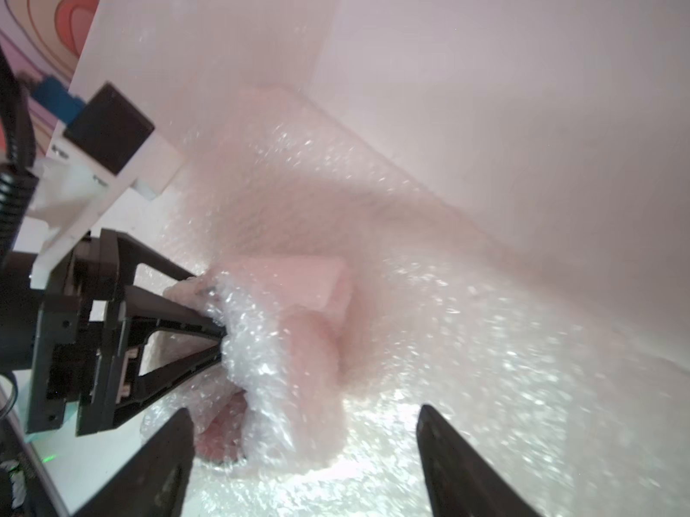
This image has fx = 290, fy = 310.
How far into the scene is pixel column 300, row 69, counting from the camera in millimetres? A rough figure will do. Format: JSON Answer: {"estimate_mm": 268}
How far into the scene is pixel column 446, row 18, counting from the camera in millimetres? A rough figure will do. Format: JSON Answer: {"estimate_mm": 230}
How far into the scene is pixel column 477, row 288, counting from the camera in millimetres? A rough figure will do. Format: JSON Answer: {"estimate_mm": 198}
